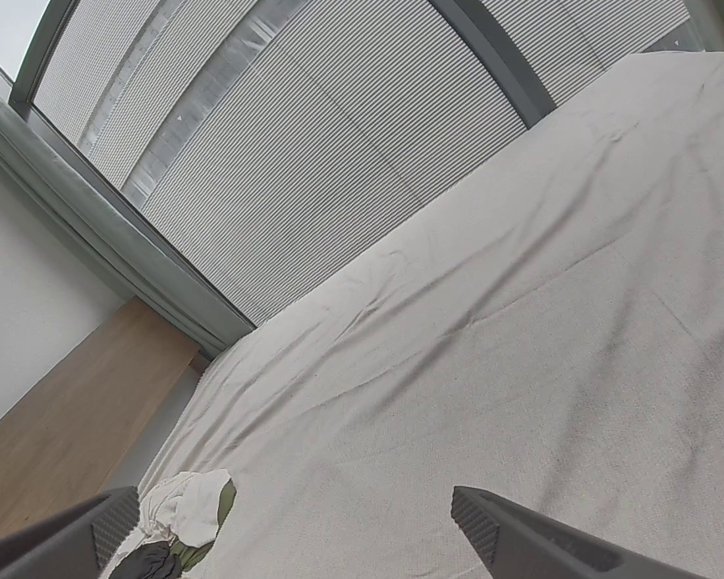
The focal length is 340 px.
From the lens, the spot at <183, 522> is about 477 mm away.
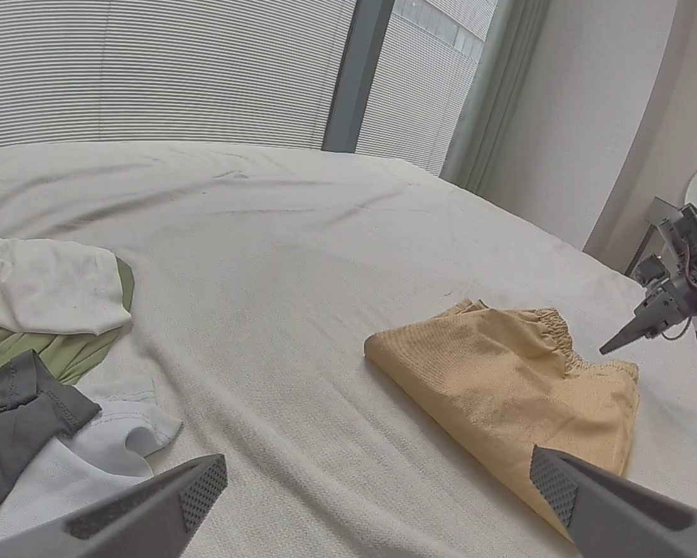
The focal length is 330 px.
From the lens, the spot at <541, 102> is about 1661 mm away.
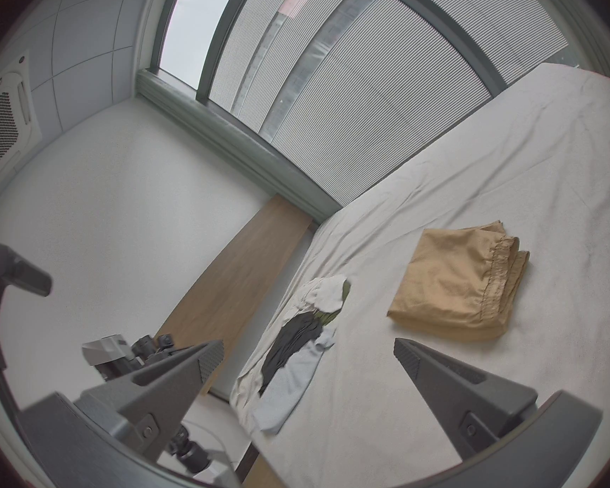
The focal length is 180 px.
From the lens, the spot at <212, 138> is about 1311 mm away.
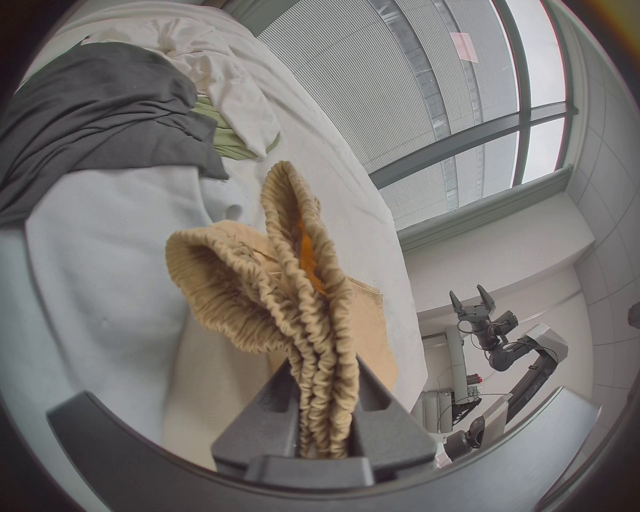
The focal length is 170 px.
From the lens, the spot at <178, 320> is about 98 mm away.
